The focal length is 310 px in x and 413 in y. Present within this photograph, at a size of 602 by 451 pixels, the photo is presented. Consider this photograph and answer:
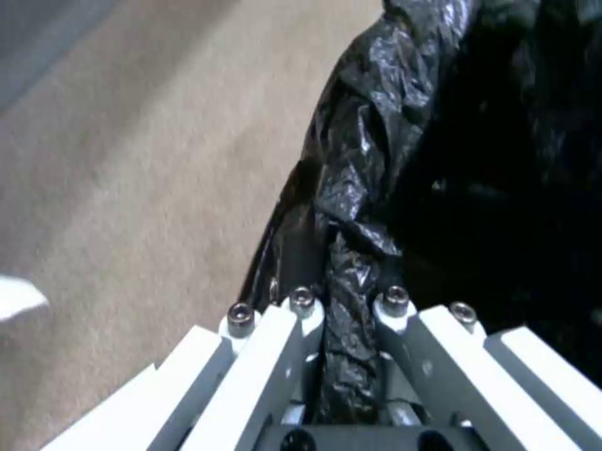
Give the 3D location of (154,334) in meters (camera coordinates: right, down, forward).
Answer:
(-0.193, 0.108, 0.398)

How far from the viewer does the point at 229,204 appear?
0.47m

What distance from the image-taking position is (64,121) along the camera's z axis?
0.49 m

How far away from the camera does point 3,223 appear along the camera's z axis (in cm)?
41.8

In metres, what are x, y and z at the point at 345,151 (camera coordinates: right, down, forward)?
(0.018, -0.023, 0.129)

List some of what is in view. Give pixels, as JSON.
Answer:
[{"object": "folded bag", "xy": [348, 339]}]

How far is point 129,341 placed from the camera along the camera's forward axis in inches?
15.46

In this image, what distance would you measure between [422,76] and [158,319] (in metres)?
0.39

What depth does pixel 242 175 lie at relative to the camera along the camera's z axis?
493mm

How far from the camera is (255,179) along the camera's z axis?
49.3 cm

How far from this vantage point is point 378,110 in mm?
138

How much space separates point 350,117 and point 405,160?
0.099 feet

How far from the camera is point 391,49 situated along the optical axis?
14.7 centimetres
